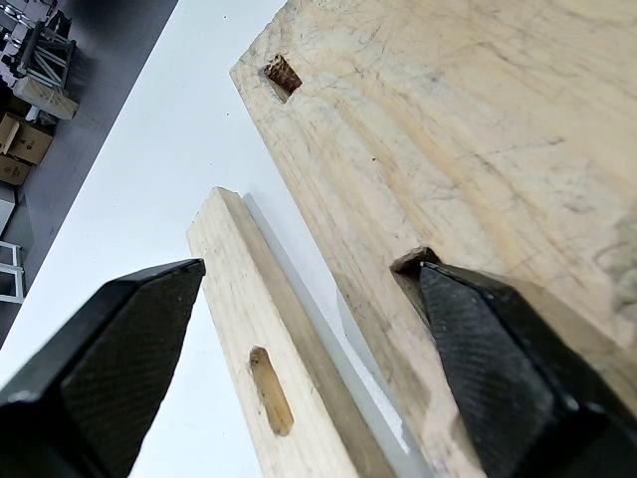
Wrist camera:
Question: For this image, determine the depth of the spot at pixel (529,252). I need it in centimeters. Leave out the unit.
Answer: 8.1

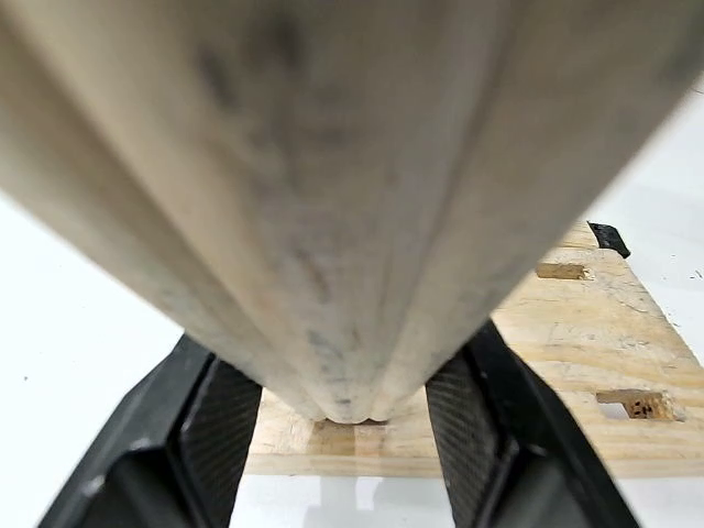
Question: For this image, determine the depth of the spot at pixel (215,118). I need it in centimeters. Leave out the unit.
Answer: 9.4

